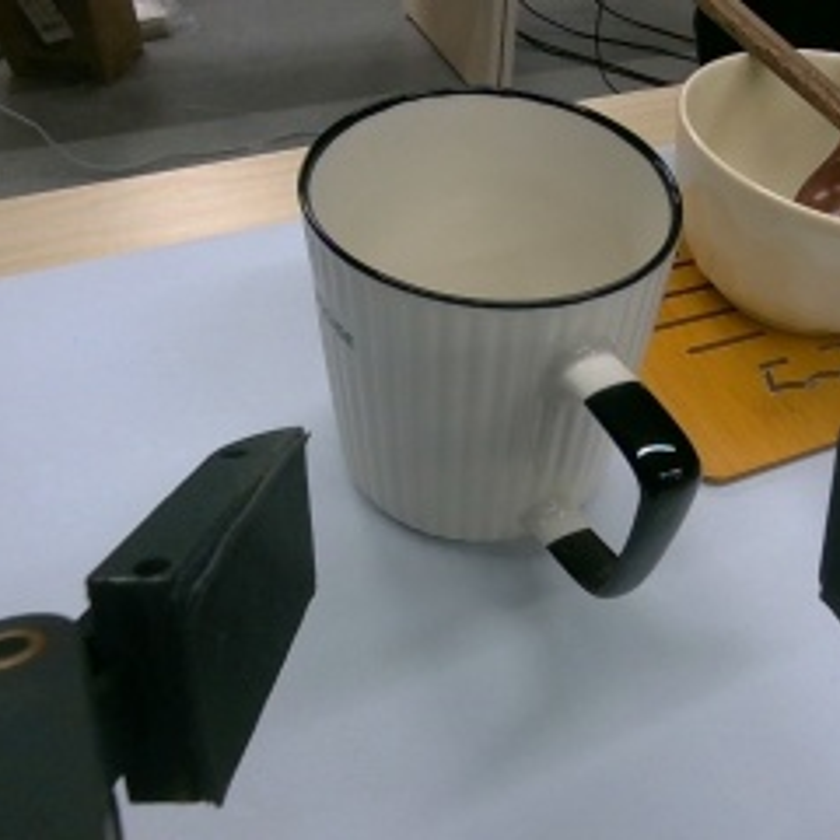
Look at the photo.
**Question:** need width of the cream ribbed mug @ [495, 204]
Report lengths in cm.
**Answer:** I'd say 7.5 centimetres.

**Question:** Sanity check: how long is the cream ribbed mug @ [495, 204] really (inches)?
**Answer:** close to 4.7 inches

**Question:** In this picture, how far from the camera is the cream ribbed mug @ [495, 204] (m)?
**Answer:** Maybe 0.218 metres.

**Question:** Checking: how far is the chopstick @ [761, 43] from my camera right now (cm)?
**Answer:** It's 28.1 centimetres away.

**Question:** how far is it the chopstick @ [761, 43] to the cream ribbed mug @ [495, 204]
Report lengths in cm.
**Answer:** 14.1 centimetres

